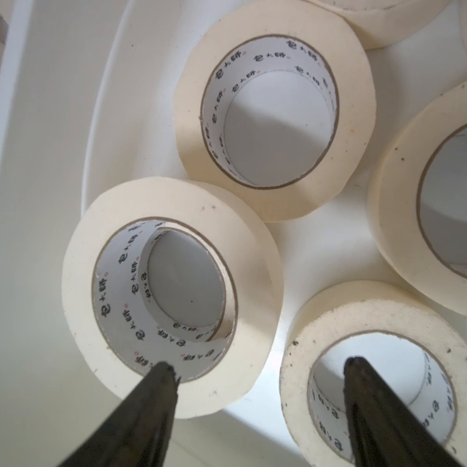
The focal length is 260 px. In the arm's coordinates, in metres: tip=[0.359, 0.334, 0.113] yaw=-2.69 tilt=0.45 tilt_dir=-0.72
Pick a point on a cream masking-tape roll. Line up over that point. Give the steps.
Cream masking-tape roll: at (367, 313)
Going straight down, the gripper lands at: (274, 343)
Error right in the picture ≈ 0.050 m
Error up in the picture ≈ 0.004 m
Picture right, in the arm's axes = (cos(yaw), sin(yaw)) = (cos(-2.69), sin(-2.69)) = (-0.900, -0.436)
Picture up, in the arm's axes = (-sin(yaw), cos(yaw)) = (0.436, -0.900)
Move = error right * picture right + error up * picture up = 0.050 * (-0.900, -0.436) + 0.004 * (0.436, -0.900) = (-0.043, -0.025) m
New position = tip + move = (0.359, 0.334) + (-0.043, -0.025) = (0.316, 0.309) m
Distance to move = sqrt((-0.043)^2 + (-0.025)^2) = 0.050 m
Already lined up (within 0.02 m)? 0.050 >= 0.02, so no
